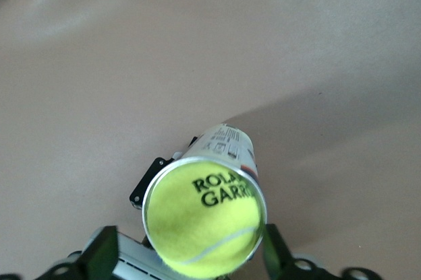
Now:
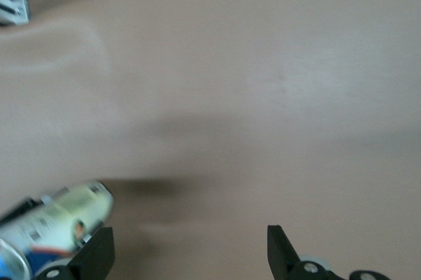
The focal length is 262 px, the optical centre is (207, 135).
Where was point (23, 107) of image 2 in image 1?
[102, 67]
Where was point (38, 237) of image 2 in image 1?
[235, 157]
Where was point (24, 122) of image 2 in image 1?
[108, 85]
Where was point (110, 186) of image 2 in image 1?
[240, 126]
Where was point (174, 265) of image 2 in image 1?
[356, 201]
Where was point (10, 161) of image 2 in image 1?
[106, 141]
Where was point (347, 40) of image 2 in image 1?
out of view
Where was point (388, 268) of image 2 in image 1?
out of view
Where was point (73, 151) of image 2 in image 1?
[179, 99]
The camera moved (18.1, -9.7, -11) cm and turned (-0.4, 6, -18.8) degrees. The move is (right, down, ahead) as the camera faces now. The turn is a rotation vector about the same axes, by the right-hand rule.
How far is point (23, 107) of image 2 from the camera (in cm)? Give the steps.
Same point in image 1: (102, 67)
Lens distortion: small
Corrected for the turn = (102, 67) rotated by (0.4, -6, 18.8) degrees = (99, 26)
Shift in y = 26 − 107 = -81 px
Pixels from centre = 26 − 135 = -109 px
Depth = (focal length × move down − pixels from centre × move ahead) ÷ shift = (262 × (-9.7) − (-109) × (-11)) ÷ (-81) = (-2541.4 − 1199) ÷ (-81) = -3740.4 ÷ (-81) = 46.2 cm
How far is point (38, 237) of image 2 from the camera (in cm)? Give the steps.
Same point in image 1: (235, 157)
Lens distortion: small
Corrected for the turn = (235, 157) rotated by (0.4, -6, 18.8) degrees = (200, 158)
Shift in x = 200 − 38 = 162 px
Pixels from centre = 200 − 207 = -7 px
Depth = (focal length × move right − pixels from centre × move ahead) ÷ shift = (262 × 18.1 − (-7) × (-11)) ÷ 162 = (4742.2 − 77) ÷ 162 = 4665.2 ÷ 162 = 28.8 cm
